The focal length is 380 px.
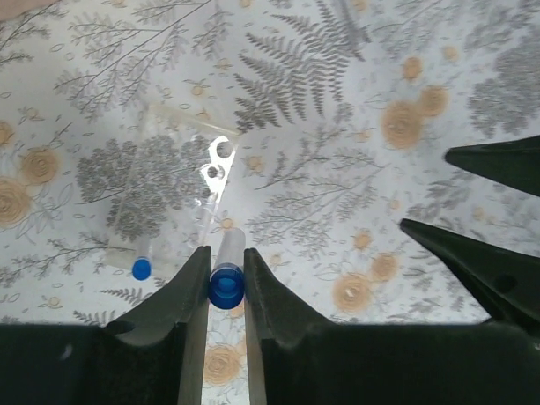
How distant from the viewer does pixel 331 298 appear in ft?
1.246

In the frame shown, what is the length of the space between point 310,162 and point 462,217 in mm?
179

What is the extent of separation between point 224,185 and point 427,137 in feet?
0.695

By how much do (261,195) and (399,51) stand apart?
7.66 inches

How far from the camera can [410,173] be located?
0.393 m

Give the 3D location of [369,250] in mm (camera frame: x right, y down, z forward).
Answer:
(98, 48, 387)

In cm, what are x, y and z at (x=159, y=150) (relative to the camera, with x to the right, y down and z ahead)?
(-9.6, -4.5, 32.1)

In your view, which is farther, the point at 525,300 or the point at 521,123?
the point at 521,123

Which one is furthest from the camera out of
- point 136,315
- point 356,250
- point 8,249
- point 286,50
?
point 356,250

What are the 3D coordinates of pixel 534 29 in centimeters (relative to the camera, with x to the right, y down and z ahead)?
(27.3, -18.0, 42.0)

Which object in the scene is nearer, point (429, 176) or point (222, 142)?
point (222, 142)

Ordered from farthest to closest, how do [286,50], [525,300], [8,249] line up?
[286,50] > [8,249] > [525,300]

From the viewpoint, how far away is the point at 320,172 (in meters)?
0.365

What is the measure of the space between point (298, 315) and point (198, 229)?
0.263 metres

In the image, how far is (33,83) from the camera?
0.946ft

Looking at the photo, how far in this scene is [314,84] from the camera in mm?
356

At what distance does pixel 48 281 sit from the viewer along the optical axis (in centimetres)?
30.3

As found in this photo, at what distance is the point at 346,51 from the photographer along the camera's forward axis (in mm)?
363

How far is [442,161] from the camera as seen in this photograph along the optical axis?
0.402 meters

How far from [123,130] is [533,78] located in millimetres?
422

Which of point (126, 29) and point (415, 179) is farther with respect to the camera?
point (415, 179)

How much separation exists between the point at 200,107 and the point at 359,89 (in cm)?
15.3

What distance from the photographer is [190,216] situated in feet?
1.094
